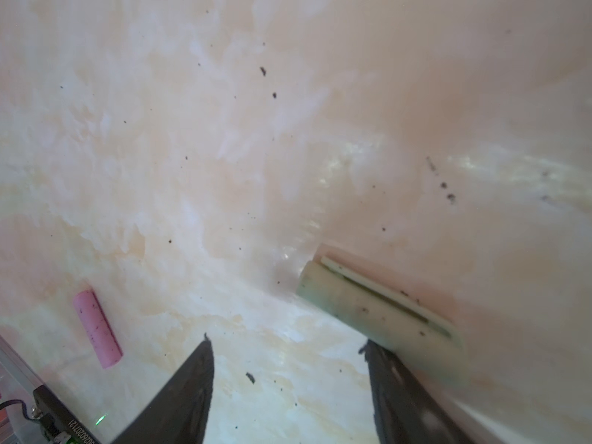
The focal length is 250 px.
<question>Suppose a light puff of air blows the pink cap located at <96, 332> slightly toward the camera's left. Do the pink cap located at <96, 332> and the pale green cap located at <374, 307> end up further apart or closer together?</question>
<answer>further apart</answer>
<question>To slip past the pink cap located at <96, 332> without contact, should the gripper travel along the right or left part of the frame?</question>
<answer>right</answer>
